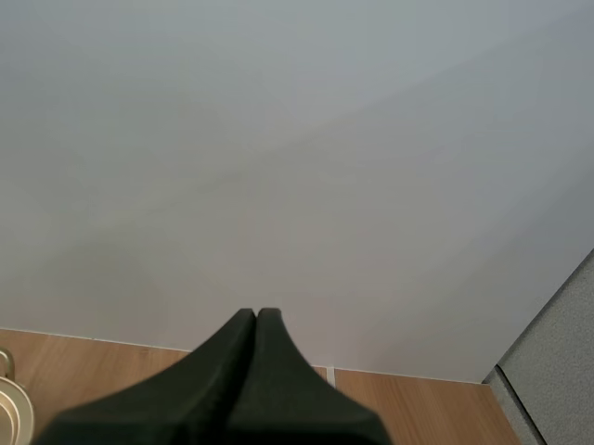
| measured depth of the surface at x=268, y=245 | 42.1 cm. |
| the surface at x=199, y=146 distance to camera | 35.3 cm. |
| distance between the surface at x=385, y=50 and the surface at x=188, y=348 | 46.0 cm. |
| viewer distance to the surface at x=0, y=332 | 49.3 cm. |
